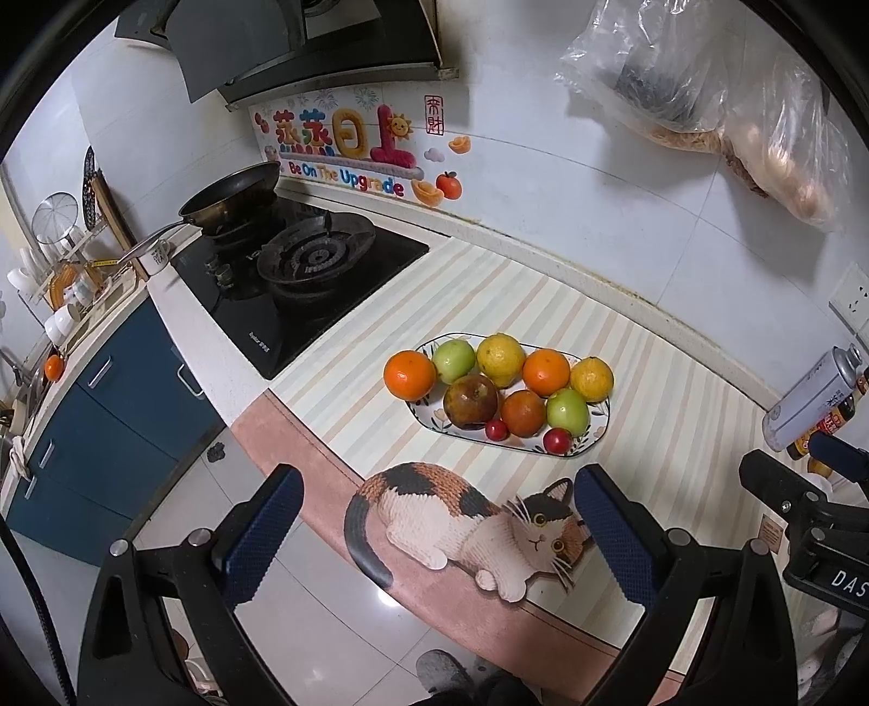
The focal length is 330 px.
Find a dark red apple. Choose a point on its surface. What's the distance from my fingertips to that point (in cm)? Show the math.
Where the fingertips would meet: pixel (436, 456), depth ≈ 13.1 cm
Dark red apple: pixel (470, 401), depth ≈ 37.6 cm
Ahead = object depth − fingertip depth = 37.6 − 13.1 = 24.5 cm
Right of the fingertips ≈ 3.8 cm
Down from the fingertips ≈ 0.1 cm
Total distance = √(ahead² + right² + down²) = √(24.5² + 3.8² + 0.1²) = 24.8 cm
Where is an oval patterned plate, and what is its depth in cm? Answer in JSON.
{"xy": [584, 446], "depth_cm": 37.1}
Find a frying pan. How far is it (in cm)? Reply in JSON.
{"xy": [231, 196], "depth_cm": 60.3}
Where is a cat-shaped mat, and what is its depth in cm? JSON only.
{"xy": [467, 522], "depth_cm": 35.3}
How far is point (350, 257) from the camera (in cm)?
61.4
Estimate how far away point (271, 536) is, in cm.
8.4
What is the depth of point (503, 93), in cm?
37.6
